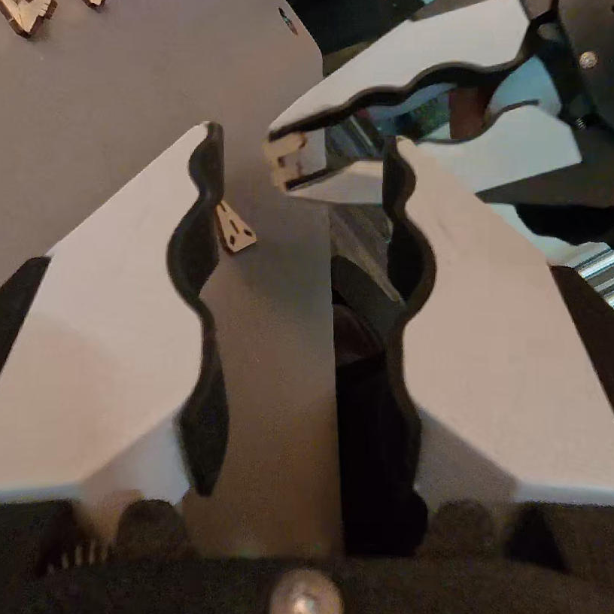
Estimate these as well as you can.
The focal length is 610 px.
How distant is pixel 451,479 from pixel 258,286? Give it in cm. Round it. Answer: 19 cm
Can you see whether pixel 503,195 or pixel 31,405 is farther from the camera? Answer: pixel 503,195
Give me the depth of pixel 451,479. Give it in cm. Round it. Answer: 8 cm
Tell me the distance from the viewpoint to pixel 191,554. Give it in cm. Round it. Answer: 6 cm
